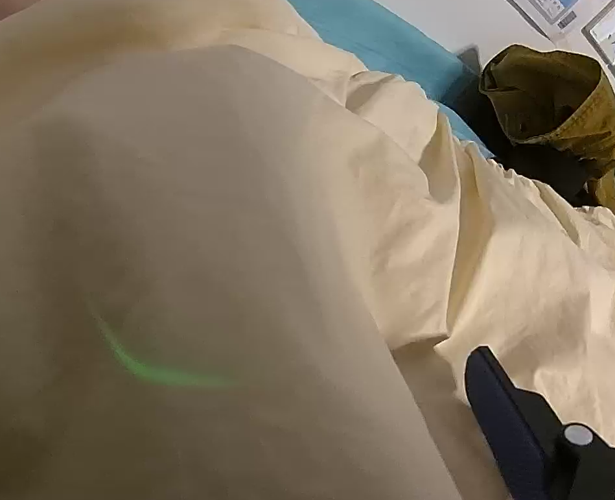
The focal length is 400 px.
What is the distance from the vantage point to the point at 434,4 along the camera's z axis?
332 mm

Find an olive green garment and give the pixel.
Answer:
[559,107]

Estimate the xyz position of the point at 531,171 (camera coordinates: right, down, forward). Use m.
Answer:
(0.224, -0.079, 0.353)

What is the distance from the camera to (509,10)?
333 millimetres

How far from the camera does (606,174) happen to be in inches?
13.83

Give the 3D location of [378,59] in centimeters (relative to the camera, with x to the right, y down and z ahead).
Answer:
(6.7, -18.5, 35.5)

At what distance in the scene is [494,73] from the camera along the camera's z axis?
36.5 centimetres

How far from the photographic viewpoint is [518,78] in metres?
0.343

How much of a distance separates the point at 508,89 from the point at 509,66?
25 mm

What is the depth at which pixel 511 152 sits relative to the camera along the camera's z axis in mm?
368

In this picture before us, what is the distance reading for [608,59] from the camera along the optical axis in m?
0.374

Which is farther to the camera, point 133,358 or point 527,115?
point 527,115

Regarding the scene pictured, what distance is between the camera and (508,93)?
35.4cm

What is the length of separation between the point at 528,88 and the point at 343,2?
0.205 meters

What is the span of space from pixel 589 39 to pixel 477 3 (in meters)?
0.175

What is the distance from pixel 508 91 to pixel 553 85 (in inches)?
1.95

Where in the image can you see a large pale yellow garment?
(176, 258)
